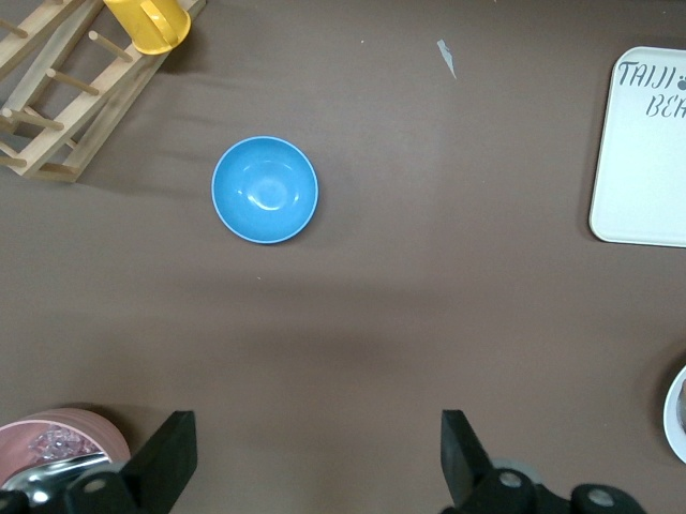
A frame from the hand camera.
<question>So how far away from us is the spot at pixel 664,199 in this picture?</question>
<answer>59.5 centimeters</answer>
<question>What's the camera's distance to the spot at pixel 566,236?</question>
<answer>60.1 centimeters</answer>
<question>Report the depth value at the spot at pixel 597,306.</question>
<answer>61.8 centimeters</answer>
